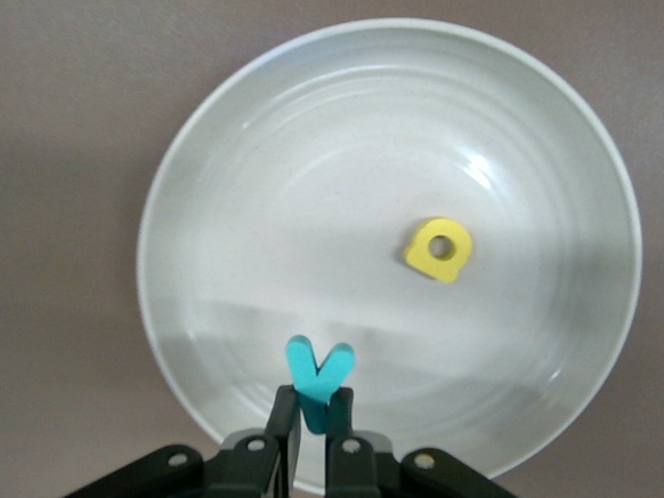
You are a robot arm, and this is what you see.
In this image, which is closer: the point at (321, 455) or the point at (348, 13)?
point at (348, 13)
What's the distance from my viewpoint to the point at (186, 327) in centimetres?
19
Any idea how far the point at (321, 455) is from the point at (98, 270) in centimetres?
13
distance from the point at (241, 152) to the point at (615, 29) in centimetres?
16
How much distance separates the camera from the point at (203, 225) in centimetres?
18
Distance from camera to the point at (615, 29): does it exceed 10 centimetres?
yep
